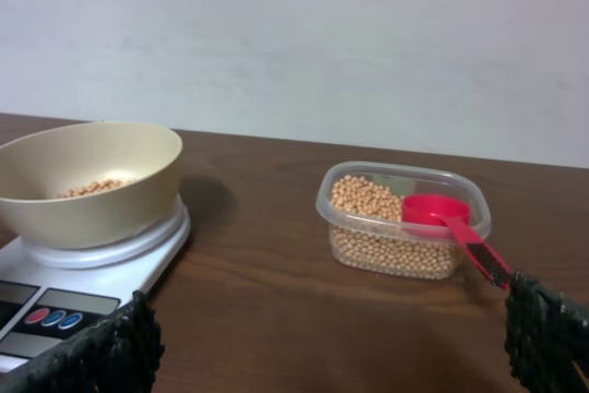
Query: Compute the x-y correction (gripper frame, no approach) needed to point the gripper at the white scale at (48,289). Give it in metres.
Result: 0.223 metres to the left; 0.118 metres down.
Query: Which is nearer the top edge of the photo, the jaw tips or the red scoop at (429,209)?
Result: The red scoop at (429,209).
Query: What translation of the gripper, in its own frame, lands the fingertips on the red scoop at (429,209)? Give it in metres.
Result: 0.108 metres to the right; 0.091 metres down; 0.250 metres forward.
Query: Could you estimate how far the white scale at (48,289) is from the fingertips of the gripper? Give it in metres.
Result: 0.296 metres.
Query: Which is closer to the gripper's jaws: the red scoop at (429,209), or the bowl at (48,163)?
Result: The red scoop.
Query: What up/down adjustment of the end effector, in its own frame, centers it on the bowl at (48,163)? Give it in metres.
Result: 0.049 metres down.
